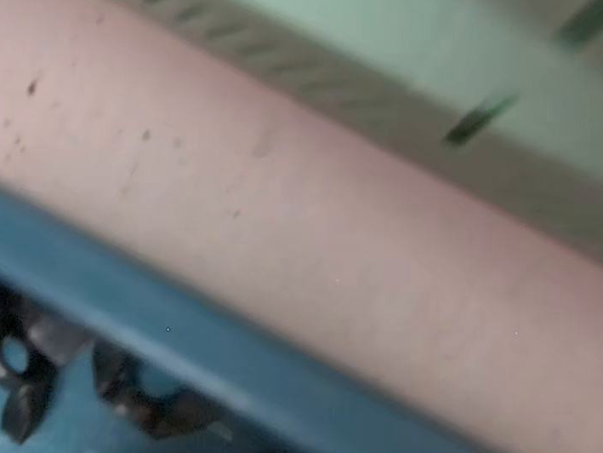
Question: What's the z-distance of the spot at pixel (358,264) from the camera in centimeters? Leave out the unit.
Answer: 10.8

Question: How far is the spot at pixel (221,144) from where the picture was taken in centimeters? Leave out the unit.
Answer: 11.0

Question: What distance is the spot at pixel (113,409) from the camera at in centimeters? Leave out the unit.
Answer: 10.3

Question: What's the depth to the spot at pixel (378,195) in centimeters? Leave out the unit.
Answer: 11.0

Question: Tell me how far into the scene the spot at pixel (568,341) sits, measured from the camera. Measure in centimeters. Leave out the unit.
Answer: 10.8

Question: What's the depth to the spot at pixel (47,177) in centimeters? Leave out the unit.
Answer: 10.8

